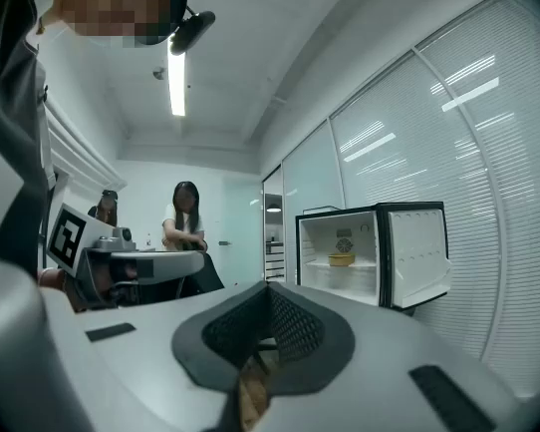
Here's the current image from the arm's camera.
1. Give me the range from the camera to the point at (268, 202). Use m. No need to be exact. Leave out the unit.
3.0
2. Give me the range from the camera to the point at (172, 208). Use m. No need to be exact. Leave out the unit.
1.1
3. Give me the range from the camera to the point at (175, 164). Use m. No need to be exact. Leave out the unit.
2.5
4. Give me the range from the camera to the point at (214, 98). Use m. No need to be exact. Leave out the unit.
2.0
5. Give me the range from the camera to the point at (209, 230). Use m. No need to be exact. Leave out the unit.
2.6
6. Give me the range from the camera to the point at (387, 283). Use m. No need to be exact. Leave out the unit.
0.5
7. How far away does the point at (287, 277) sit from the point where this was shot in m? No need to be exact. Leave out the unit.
2.1
